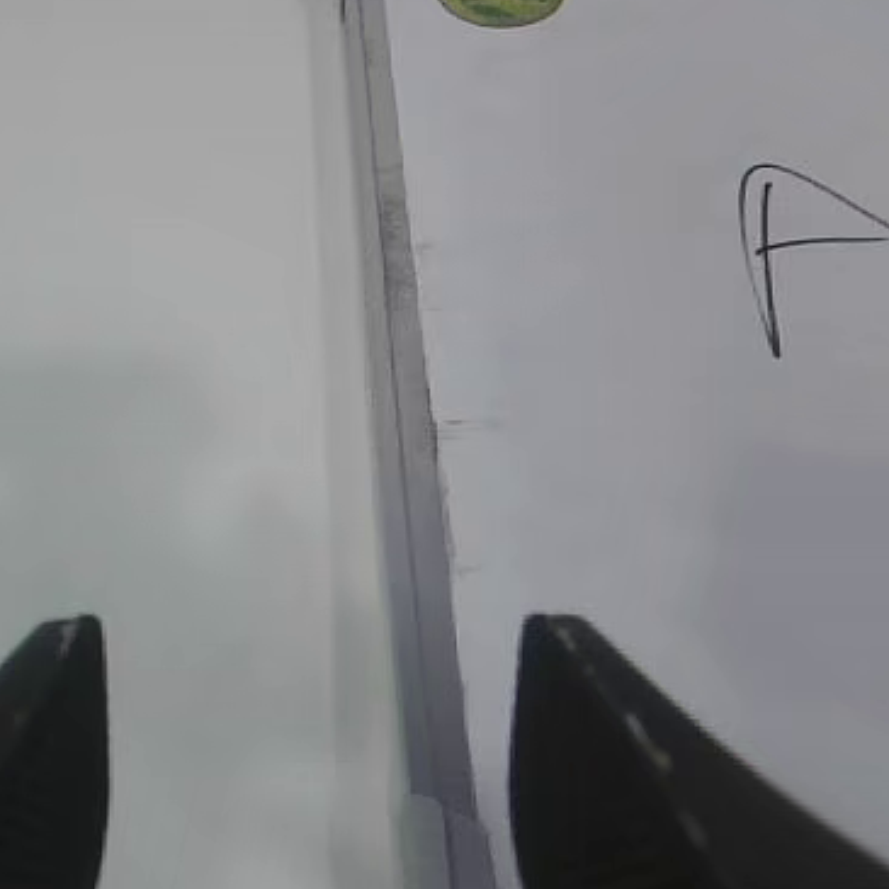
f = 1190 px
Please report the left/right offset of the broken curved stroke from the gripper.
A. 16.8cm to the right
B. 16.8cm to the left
A. 16.8cm to the right
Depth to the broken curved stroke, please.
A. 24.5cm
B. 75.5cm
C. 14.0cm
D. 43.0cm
D. 43.0cm
